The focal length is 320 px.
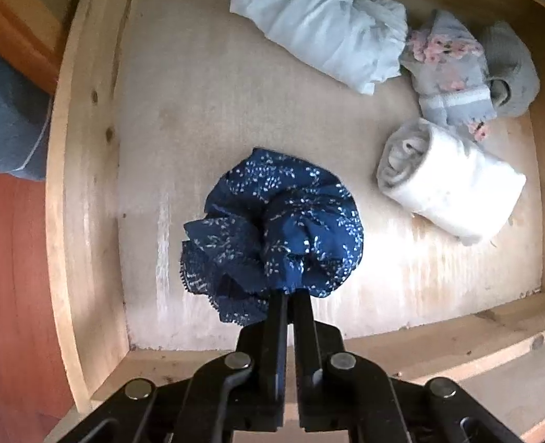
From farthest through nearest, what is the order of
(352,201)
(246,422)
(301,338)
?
(352,201) > (301,338) > (246,422)

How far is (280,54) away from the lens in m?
0.184

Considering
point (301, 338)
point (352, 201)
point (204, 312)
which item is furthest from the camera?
point (204, 312)

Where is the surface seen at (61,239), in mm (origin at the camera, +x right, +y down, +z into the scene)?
(-85, 8, 110)

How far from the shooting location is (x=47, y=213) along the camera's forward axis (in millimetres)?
109

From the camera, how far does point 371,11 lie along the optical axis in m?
0.161

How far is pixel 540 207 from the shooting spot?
20.9 centimetres

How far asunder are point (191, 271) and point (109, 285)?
0.056 metres

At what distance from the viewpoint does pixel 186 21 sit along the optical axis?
17.8 centimetres

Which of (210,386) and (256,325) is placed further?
(256,325)

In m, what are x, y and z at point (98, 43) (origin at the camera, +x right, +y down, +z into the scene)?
(-0.091, -0.090, 0.129)

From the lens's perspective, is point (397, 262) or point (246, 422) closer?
point (246, 422)

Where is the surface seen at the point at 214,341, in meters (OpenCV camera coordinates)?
(-0.035, 0.071, 0.181)

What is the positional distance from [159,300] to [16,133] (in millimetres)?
130

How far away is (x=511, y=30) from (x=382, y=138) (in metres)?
0.153

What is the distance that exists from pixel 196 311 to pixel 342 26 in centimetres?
18.2

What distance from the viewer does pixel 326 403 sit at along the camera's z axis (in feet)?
0.224

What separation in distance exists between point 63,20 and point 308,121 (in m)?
0.153

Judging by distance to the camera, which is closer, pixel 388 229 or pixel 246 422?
pixel 246 422

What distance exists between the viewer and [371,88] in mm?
175

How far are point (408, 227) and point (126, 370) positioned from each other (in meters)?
0.187

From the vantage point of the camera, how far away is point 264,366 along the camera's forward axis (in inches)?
3.07

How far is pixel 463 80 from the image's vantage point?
6.43 inches
